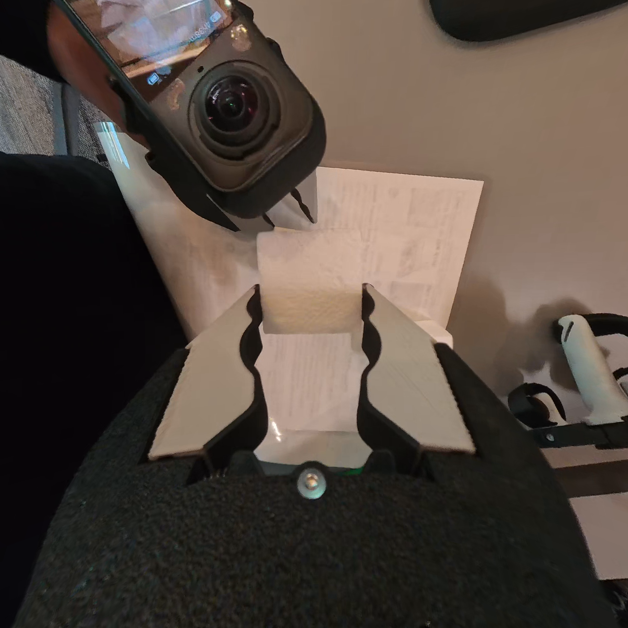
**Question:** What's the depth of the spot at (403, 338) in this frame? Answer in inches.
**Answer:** 4 inches

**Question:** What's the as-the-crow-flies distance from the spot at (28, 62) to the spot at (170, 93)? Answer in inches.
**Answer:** 5 inches

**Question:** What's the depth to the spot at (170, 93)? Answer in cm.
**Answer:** 8 centimetres

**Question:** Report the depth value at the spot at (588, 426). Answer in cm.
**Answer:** 20 centimetres

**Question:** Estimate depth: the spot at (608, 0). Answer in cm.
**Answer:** 19 centimetres

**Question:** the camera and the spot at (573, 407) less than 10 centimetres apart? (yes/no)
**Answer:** no

